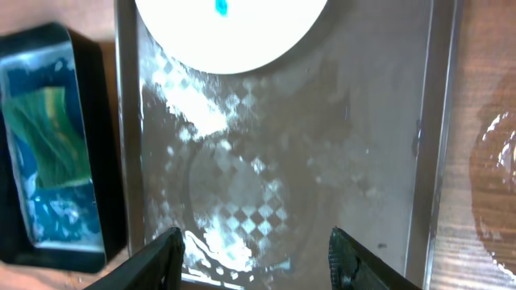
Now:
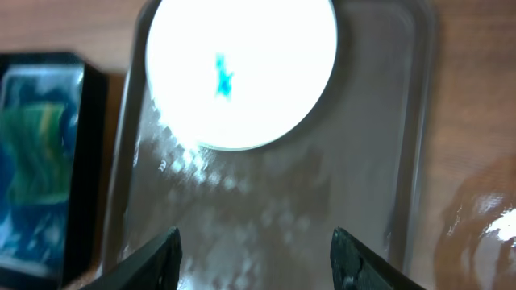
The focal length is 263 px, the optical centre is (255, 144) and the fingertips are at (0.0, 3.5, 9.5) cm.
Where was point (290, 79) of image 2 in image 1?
out of view
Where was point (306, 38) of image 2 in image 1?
out of view
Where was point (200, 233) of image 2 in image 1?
[217, 167]
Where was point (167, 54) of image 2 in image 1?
out of view
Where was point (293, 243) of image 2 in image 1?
[315, 166]
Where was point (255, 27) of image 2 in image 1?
out of view
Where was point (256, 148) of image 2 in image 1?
[263, 67]
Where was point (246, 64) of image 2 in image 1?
out of view
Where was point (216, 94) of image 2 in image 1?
[213, 13]
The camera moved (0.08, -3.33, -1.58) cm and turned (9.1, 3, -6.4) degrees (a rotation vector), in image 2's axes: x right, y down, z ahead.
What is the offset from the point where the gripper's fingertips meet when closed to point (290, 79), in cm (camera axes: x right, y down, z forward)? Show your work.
Same point in image 1: out of view, so can't triangulate
Estimated depth: about 24.7 cm
Right of the camera = (x - centre x) * depth / focal length = (290 - 255) * 24.7 / 263 = 3.3 cm
Down from the camera = (y - centre y) * depth / focal length = (79 - 144) * 24.7 / 263 = -6.1 cm
From the fingertips = (right, down, depth) - fingertips = (3.3, -6.1, 24.7) - (0.0, 3.5, 9.5) = (3.3, -9.6, 15.2) cm
Between the fingers? no
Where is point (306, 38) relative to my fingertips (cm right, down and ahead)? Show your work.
Same point in image 1: out of view, so can't triangulate
Estimated depth: about 24.0 cm
Right of the camera = (x - centre x) * depth / focal length = (306 - 255) * 24.0 / 263 = 4.7 cm
Down from the camera = (y - centre y) * depth / focal length = (38 - 144) * 24.0 / 263 = -9.7 cm
From the fingertips = (right, down, depth) - fingertips = (4.7, -9.7, 24.0) - (0.0, 3.5, 9.5) = (4.7, -13.2, 14.5) cm
Between the fingers? no
